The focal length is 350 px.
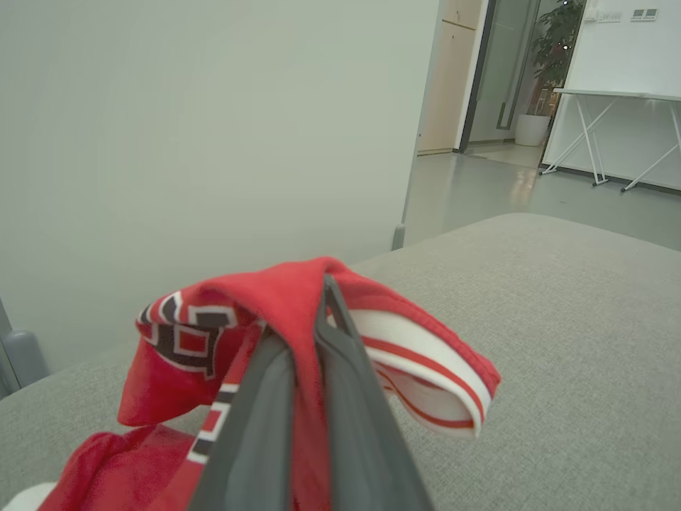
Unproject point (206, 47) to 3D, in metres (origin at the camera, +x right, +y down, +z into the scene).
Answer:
(-0.210, -0.329, 0.519)

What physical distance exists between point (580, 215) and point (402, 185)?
74.49 inches

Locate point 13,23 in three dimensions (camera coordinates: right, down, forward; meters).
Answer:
(-0.392, -0.283, 0.355)

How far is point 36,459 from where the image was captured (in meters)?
0.211

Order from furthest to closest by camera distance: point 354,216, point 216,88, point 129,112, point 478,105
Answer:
1. point 478,105
2. point 354,216
3. point 216,88
4. point 129,112

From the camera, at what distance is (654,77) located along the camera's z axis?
270.4cm

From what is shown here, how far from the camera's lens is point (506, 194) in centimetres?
266.1

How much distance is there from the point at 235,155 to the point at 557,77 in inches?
179.01

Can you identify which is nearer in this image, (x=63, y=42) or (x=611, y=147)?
(x=63, y=42)

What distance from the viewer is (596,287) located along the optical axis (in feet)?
1.679

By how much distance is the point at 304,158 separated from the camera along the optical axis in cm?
73.0

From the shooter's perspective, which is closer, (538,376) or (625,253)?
(538,376)

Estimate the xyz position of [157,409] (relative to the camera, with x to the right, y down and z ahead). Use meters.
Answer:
(-0.088, 0.074, 0.156)

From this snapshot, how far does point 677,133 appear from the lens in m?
2.726

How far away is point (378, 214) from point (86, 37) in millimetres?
731

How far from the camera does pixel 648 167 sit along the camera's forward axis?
292.6 centimetres

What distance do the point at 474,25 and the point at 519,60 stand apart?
0.982m

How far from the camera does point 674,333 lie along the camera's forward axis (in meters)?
0.429

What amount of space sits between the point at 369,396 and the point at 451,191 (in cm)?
273.2

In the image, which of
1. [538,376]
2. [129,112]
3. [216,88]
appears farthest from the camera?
[216,88]

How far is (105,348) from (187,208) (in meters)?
0.295

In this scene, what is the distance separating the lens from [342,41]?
2.259 feet
